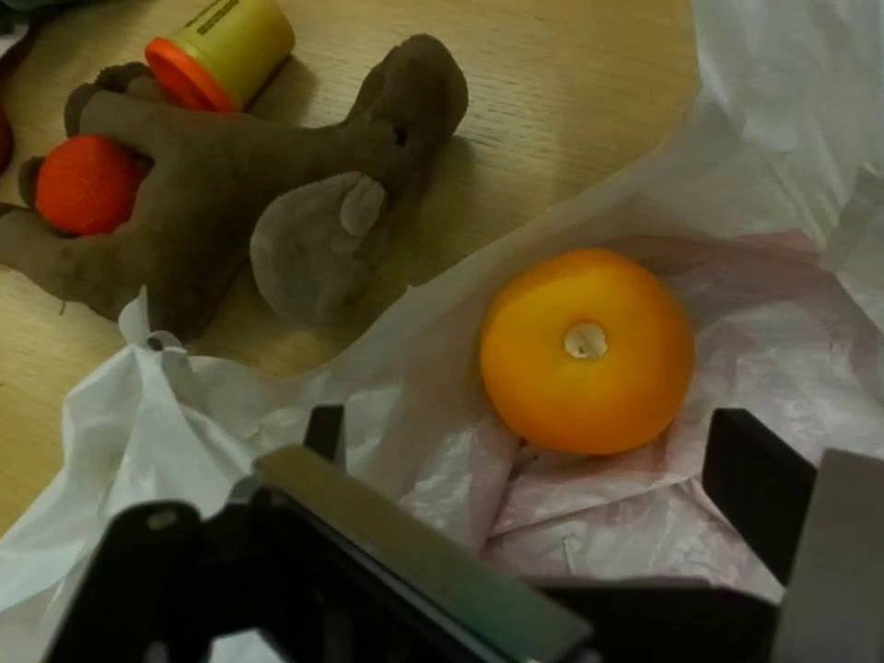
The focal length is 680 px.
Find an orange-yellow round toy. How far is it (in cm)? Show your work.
Location: (587, 360)
Edge pixels: (480, 351), (693, 351)
Span in the image = 693 - 480 = 213 px
True span ≈ 7.4 cm
Depth = focal length × true span / span in the image = 680 × 7.4 / 213 = 23.6 cm
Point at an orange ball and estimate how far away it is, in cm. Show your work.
Location: (88, 176)
Edge pixels: (73, 233), (102, 136)
Span in the image = √((102 - 73)² + (233 - 136)²) = 101 px
True span ≈ 4.3 cm
Depth = focal length × true span / span in the image = 680 × 4.3 / 101 = 29.0 cm
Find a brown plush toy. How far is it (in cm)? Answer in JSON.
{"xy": [289, 185], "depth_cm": 26.5}
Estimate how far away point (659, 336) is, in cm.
22.8
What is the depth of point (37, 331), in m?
0.332
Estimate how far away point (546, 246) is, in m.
0.246
